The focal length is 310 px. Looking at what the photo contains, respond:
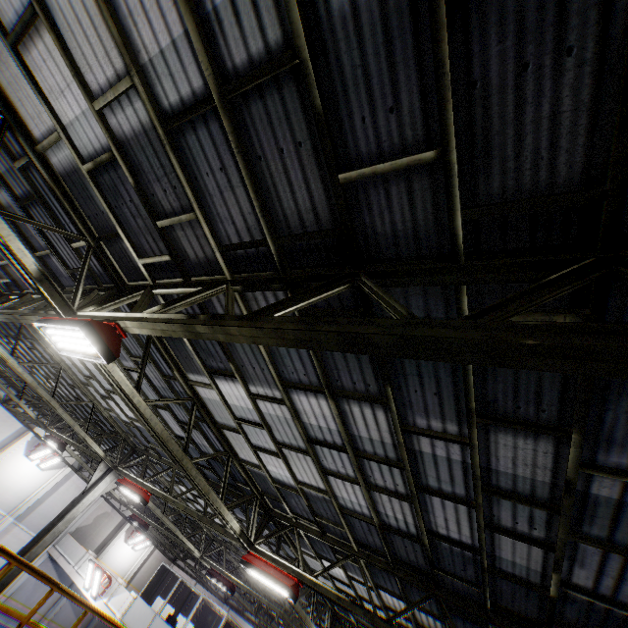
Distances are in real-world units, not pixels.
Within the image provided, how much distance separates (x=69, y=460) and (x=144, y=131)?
29.9 meters

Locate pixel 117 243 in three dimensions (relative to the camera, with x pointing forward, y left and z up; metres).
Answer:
(5.25, 3.29, 1.17)

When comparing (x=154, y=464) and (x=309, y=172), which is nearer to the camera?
(x=309, y=172)

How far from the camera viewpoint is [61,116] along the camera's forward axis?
13.6 ft

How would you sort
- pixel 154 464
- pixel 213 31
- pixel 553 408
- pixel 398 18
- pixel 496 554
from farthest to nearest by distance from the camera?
pixel 154 464, pixel 496 554, pixel 553 408, pixel 213 31, pixel 398 18

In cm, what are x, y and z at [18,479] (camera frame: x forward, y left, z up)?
(2178, 2052, -1147)

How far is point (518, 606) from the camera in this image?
5.68m

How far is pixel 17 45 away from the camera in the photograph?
3.78m

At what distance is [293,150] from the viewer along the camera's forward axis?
9.53 feet

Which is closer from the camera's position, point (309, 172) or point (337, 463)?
point (309, 172)

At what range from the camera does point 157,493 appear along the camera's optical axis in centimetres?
1111

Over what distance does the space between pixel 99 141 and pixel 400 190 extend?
13.0 feet

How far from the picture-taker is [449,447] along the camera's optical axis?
4.17 metres

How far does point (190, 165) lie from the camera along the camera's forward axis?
11.7 feet

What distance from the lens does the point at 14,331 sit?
1231cm

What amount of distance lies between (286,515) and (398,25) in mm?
10527

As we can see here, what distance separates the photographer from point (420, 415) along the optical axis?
409 centimetres

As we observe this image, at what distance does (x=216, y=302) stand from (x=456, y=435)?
383 centimetres

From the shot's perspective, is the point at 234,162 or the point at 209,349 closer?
the point at 234,162

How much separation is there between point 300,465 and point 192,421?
2591 mm

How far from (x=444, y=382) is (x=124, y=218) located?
16.5 ft

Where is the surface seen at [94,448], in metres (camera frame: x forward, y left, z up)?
(12.17, 8.50, -5.23)

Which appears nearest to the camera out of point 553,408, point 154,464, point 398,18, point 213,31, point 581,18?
point 581,18
